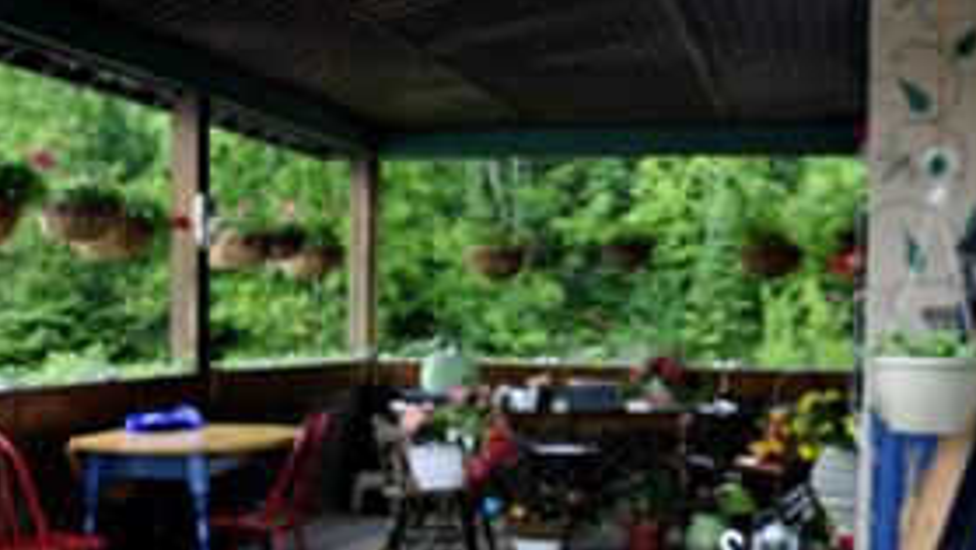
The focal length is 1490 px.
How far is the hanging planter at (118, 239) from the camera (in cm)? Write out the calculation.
Edges: (74, 242), (152, 236)
Real size ~ 33.1 cm
Size in pixels = sqrt((152 - 74)**2 + (242 - 236)**2) = 78 px
Depth = focal length * real size / size in pixels = 1490 * 33.1 / 78 = 632.3 cm
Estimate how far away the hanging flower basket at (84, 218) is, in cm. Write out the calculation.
Edges: (39, 213), (119, 209)
Real size ~ 33.4 cm
Size in pixels = sqrt((119 - 39)**2 + (213 - 209)**2) = 80 px
Depth = focal length * real size / size in pixels = 1490 * 33.4 / 80 = 622.1 cm
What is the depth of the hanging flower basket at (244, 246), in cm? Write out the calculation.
Edges: (208, 248), (272, 252)
Real size ~ 33.2 cm
Size in pixels = sqrt((272 - 208)**2 + (252 - 248)**2) = 64 px
Depth = focal length * real size / size in pixels = 1490 * 33.2 / 64 = 772.9 cm
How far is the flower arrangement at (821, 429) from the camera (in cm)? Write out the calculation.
Edges: (815, 390), (815, 460)
Real size ~ 27.9 cm
Size in pixels = 460 - 390 = 70 px
Depth = focal length * real size / size in pixels = 1490 * 27.9 / 70 = 593.9 cm
